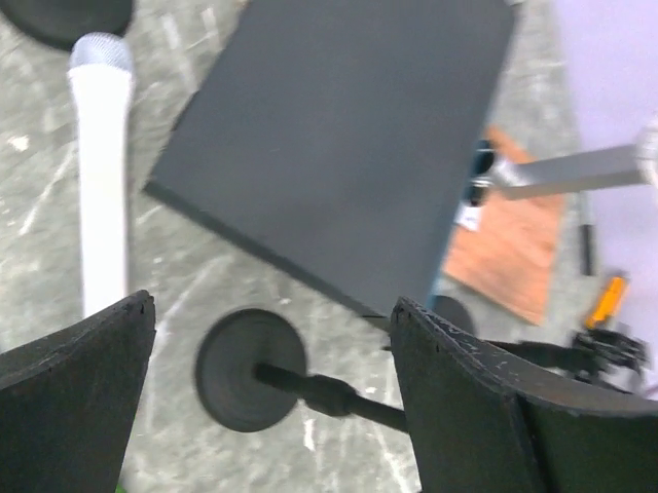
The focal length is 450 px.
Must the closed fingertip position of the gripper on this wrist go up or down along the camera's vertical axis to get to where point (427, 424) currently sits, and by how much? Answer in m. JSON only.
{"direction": "down", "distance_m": 0.026}

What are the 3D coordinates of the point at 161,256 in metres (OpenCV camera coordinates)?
(-0.143, 0.008, 0.369)

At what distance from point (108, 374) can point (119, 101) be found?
0.283 m

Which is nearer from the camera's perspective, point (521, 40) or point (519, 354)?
point (519, 354)

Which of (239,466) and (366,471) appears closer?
(239,466)

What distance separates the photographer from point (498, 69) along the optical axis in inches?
21.72

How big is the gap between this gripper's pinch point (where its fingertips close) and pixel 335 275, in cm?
25.0

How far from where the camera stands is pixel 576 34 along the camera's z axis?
0.756 meters

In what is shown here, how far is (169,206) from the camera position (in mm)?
375

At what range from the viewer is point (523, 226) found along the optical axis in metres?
0.634

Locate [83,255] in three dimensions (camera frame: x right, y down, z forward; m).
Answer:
(-0.190, 0.007, 0.327)

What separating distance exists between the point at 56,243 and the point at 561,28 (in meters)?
0.822

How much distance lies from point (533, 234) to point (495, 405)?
0.624 meters

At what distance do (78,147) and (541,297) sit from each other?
0.600 meters

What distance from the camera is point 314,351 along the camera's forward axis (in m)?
0.446

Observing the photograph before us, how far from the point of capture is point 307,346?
443mm

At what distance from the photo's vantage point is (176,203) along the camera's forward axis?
34.9 cm

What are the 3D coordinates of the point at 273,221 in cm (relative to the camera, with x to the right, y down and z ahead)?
(-4.7, -2.1, 36.8)

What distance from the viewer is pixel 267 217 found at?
36.5 centimetres

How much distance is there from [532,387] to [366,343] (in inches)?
16.27

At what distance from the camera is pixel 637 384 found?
2.573 feet

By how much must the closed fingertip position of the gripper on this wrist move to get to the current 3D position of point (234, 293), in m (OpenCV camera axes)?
(-0.068, 0.025, 0.256)

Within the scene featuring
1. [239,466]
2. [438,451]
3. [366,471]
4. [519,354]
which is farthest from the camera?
[366,471]

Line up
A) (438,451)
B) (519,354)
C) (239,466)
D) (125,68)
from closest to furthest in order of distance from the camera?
1. (438,451)
2. (125,68)
3. (239,466)
4. (519,354)

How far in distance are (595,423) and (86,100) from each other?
360 mm

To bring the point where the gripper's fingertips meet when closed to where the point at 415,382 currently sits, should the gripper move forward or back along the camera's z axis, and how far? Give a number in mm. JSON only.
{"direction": "back", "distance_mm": 27}

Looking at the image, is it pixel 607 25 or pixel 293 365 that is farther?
pixel 607 25
